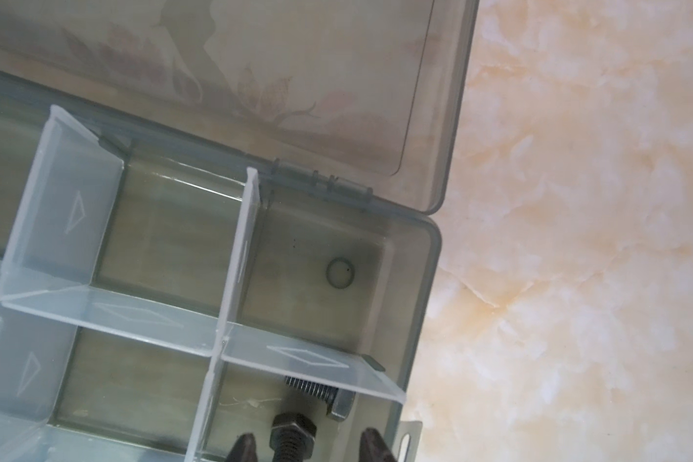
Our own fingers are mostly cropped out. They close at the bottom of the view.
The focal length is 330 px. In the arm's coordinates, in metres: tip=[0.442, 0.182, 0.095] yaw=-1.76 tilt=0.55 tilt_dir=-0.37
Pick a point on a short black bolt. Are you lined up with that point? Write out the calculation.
Short black bolt: at (292, 427)
Spot straight below the gripper: (298, 388)
Error right in the picture ≈ -0.003 m
Error up in the picture ≈ -0.019 m
Picture right, in the arm's axes = (cos(yaw), sin(yaw)) = (cos(-1.76), sin(-1.76)) = (-0.188, -0.982)
Picture up, in the arm's axes = (-sin(yaw), cos(yaw)) = (0.982, -0.188)
Move = error right * picture right + error up * picture up = -0.003 * (-0.188, -0.982) + (-0.019) * (0.982, -0.188) = (-0.018, 0.007) m
Target = tip + move = (0.442, 0.182) + (-0.018, 0.007) = (0.424, 0.189) m
Length of the move = sqrt((-0.018)^2 + 0.007^2) = 0.019 m
Lined up (within 0.02 m)? 0.019 < 0.02, so yes
